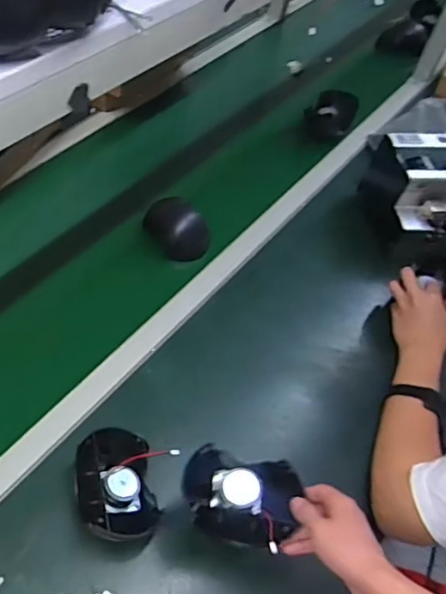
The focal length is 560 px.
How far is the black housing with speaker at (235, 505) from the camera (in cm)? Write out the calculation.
Edge pixels: (184, 467), (304, 495)
True span ≈ 13.6 cm
Span in the image = √((304 − 184)² + (495 − 467)²) = 123 px
Distance = focal length × true span / span in the image = 560 × 13.6 / 123 = 61.9 cm
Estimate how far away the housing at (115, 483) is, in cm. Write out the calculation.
Edge pixels: (117, 427), (117, 542)
True span ≈ 14.1 cm
Span in the image = 542 − 427 = 115 px
Distance = focal length × true span / span in the image = 560 × 14.1 / 115 = 68.7 cm
